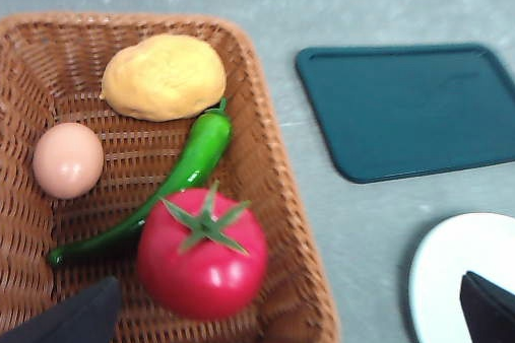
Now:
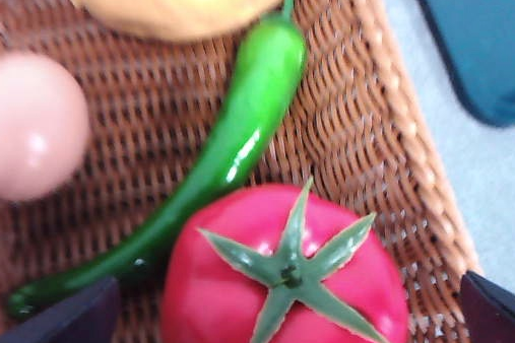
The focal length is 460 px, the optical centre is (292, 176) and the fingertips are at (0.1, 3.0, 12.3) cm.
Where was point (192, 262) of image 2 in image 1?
[156, 219]
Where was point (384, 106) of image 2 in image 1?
[269, 157]
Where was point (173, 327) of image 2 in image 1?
[144, 255]
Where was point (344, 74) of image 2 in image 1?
[251, 142]
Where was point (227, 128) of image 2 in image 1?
[181, 166]
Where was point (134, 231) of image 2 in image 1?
[123, 220]
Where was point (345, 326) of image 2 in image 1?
[229, 247]
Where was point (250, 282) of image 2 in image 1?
[183, 227]
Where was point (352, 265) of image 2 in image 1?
[238, 225]
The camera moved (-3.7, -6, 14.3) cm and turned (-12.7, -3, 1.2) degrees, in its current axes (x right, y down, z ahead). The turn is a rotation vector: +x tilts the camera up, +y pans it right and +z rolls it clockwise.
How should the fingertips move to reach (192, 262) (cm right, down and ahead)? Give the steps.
Match in image 1: (156, 219)
Lens distortion: small
Corrected for the turn = (156, 219) rotated by (12.7, 3, -1.2) degrees = (181, 119)
Disparity in y = 119 - 262 = -143 px
Pixels from centre = 119 - 176 = -57 px
Depth = (focal length × move down - pixels from centre × move ahead) / disparity = (460 × (-6) - (-57) × 14.3) / (-143) = (-2760 - (-815.1)) / (-143) = -1944.9 / (-143) = 13.6 cm
Right of the camera = (x - centre x) × depth / focal length = (192 - 292) × 13.6 / 460 = -3.0 cm
Down from the camera = (y - centre y) × depth / focal length = (262 - 176) × 13.6 / 460 = 2.5 cm
Offset = (right, down, depth) - fingertips = (-3.0, 2.5, 13.6) - (0.1, 3.0, 12.3) = (-3.1, -0.5, 1.3) cm
Between the fingers? maybe
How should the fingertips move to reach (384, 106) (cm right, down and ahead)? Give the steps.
Match in image 1: (269, 157)
Lens distortion: small
Corrected for the turn = (269, 157) rotated by (12.7, 3, -1.2) degrees = (291, 53)
Disparity in x = 291 - 384 = -93 px
Pixels from centre = 291 - 292 = -1 px
Depth = (focal length × move right - pixels from centre × move ahead) / disparity = (460 × (-3.7) - (-1) × 14.3) / (-93) = (-1702 - (-14.3)) / (-93) = -1687.7 / (-93) = 18.1 cm
Right of the camera = (x - centre x) × depth / focal length = (384 - 292) × 18.1 / 460 = 3.6 cm
Down from the camera = (y - centre y) × depth / focal length = (106 - 176) × 18.1 / 460 = -2.8 cm
Offset = (right, down, depth) - fingertips = (3.6, -2.8, 18.1) - (0.1, 3.0, 12.3) = (3.5, -5.8, 5.8) cm
Between the fingers? no
